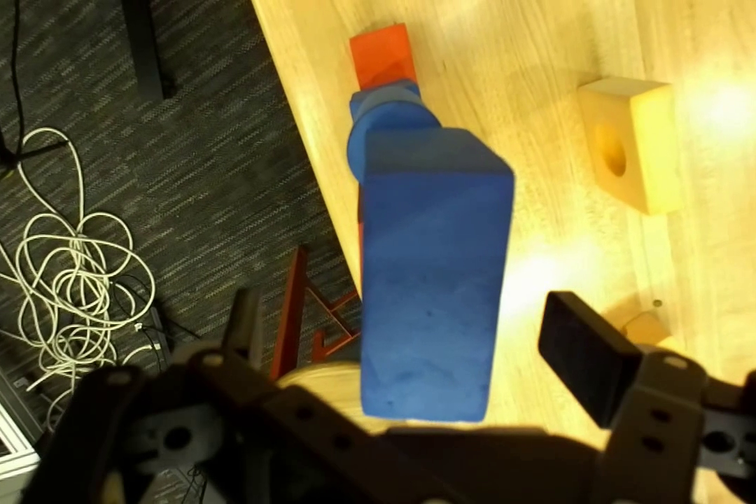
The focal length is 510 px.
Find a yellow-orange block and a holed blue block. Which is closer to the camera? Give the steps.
Yellow-orange block: at (661, 154), depth: about 30.2 cm
Holed blue block: at (435, 281), depth: about 13.6 cm
Comparison: 13.6 < 30.2
Closer to the camera: holed blue block
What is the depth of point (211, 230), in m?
1.49
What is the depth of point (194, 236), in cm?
149.6
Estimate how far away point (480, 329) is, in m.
0.14
